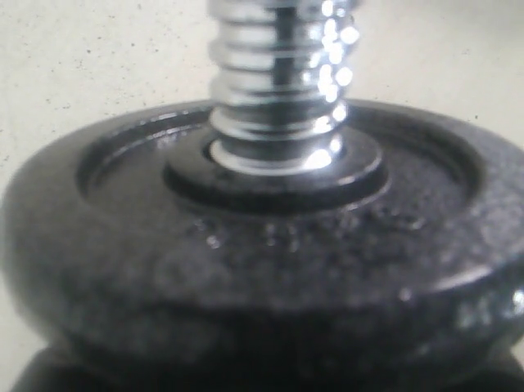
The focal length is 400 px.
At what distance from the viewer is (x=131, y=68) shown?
19.3 centimetres

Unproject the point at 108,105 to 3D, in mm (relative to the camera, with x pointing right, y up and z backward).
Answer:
(-72, 34, -192)

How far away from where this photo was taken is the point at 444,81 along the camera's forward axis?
0.22m

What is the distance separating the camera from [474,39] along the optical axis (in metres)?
0.22

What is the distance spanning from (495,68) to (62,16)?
0.731 feet

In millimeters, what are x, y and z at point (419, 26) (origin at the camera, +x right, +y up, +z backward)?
(84, 80, -215)

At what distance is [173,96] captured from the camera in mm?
197

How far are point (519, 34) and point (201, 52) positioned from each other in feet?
0.57

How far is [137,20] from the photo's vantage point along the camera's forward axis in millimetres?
193

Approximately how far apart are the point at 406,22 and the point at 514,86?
7.2cm

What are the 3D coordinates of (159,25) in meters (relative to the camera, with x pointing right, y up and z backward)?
(-0.048, 0.073, -0.194)

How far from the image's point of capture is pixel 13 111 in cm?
18.5

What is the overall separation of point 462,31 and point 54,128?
0.21 metres

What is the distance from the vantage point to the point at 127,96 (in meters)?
0.19

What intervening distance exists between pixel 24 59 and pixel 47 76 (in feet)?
0.04

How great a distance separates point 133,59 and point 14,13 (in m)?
0.05

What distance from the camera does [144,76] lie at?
0.19 meters

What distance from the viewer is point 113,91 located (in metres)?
0.19
